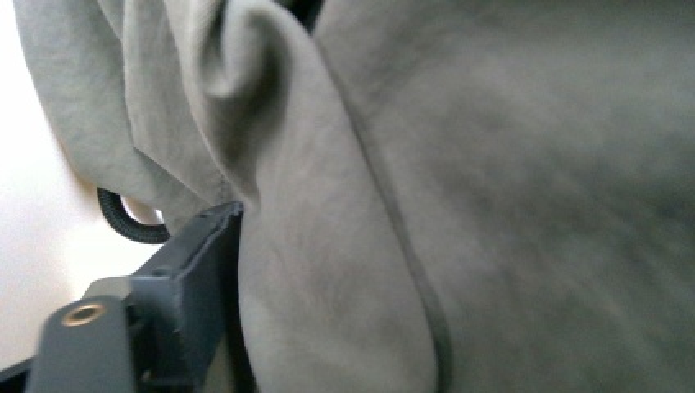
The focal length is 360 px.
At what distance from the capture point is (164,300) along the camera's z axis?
62 millimetres
